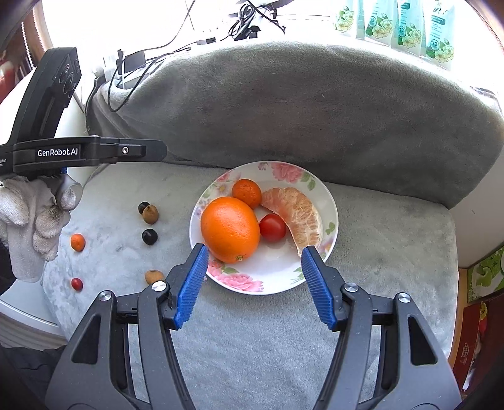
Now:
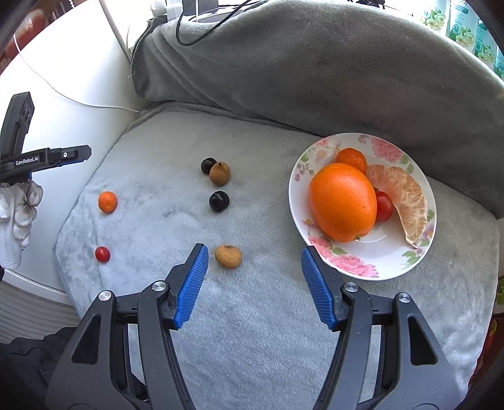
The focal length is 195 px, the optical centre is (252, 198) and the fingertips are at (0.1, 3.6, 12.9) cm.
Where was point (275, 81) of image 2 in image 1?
[180, 131]
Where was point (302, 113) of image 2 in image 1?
[211, 153]
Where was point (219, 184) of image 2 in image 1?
[150, 222]
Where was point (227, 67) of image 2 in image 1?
[148, 124]
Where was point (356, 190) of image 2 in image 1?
[225, 220]
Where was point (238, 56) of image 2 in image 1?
[150, 116]
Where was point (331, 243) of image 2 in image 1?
[224, 264]
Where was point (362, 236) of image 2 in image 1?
[243, 256]
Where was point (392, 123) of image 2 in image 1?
[288, 145]
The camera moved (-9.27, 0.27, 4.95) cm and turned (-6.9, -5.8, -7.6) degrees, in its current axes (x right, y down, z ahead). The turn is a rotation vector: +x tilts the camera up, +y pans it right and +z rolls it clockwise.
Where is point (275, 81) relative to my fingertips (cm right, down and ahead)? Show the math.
In image 1: (180, 131)
Lens distortion: too large to triangulate
Estimated depth ≈ 21.2 cm
Right of the camera ≈ 2.8 cm
Down from the camera ≈ -14.8 cm
Offset = (right, down, depth) − fingertips = (2.8, -14.8, 21.2) − (0.1, 3.6, 12.9) = (2.7, -18.4, 8.3) cm
Between the fingers? no
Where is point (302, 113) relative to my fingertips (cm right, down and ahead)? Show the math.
In image 1: (211, 153)
Lens distortion: too large to triangulate
Estimated depth ≈ 24.7 cm
Right of the camera ≈ 6.9 cm
Down from the camera ≈ -11.8 cm
Offset = (right, down, depth) − fingertips = (6.9, -11.8, 24.7) − (0.1, 3.6, 12.9) = (6.8, -15.4, 11.8) cm
Between the fingers? no
